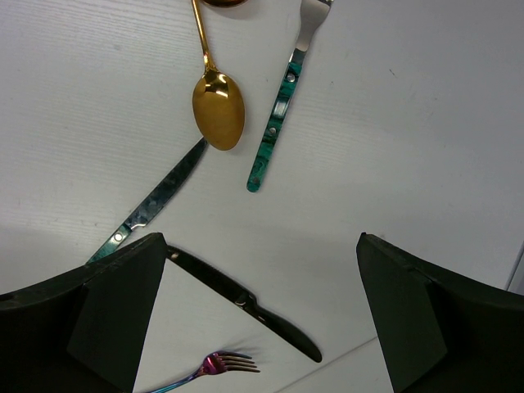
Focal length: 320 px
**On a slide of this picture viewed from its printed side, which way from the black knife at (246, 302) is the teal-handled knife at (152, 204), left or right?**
left

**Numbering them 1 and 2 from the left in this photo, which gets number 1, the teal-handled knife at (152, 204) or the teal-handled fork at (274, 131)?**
the teal-handled knife

